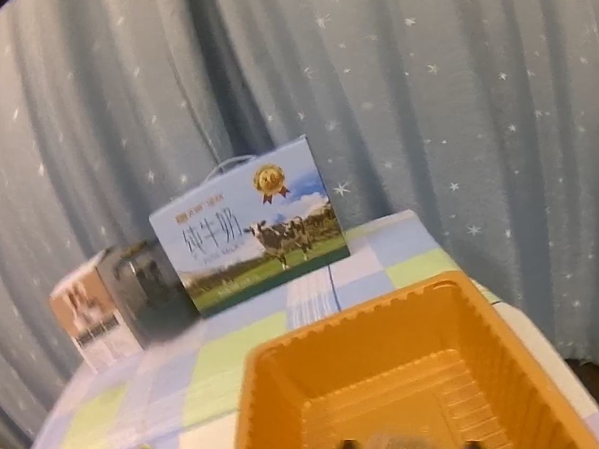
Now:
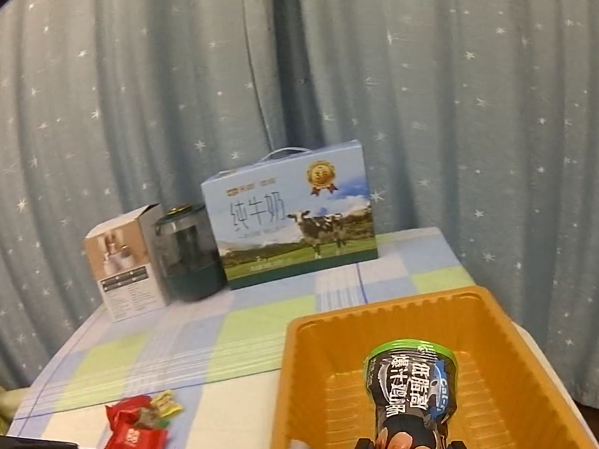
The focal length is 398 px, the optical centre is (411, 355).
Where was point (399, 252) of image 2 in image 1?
[371, 245]
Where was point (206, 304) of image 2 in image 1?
[181, 341]
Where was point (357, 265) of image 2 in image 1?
[329, 268]
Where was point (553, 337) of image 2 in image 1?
[559, 301]
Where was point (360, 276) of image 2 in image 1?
[332, 279]
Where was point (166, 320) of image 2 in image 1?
[143, 365]
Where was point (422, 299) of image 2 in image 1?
[390, 298]
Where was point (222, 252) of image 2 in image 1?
[186, 283]
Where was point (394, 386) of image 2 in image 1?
moved
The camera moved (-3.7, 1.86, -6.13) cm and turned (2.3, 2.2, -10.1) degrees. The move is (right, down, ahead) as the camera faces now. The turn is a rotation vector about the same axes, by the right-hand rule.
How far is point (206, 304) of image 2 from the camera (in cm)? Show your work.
In image 1: (181, 341)
Lens distortion: too large to triangulate
Estimated depth: about 62.3 cm
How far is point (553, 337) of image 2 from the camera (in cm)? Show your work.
In image 1: (559, 301)
Lens distortion: too large to triangulate
Estimated depth: about 121.0 cm
